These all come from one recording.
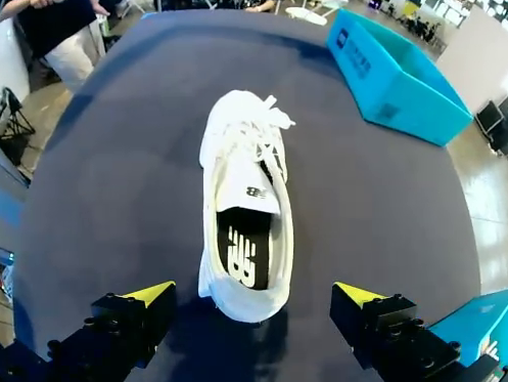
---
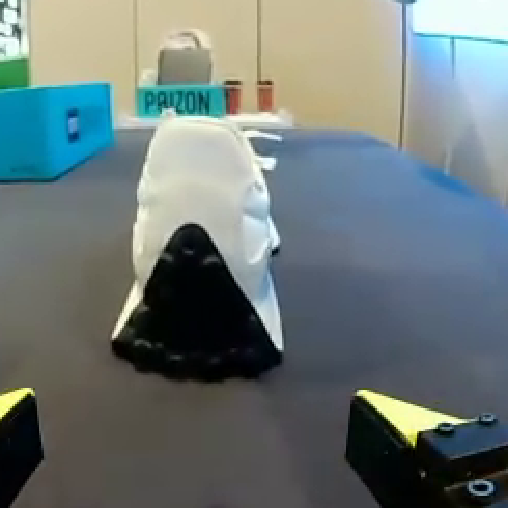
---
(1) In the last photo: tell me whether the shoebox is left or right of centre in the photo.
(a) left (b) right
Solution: a
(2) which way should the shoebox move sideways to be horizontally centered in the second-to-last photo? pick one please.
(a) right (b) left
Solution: b
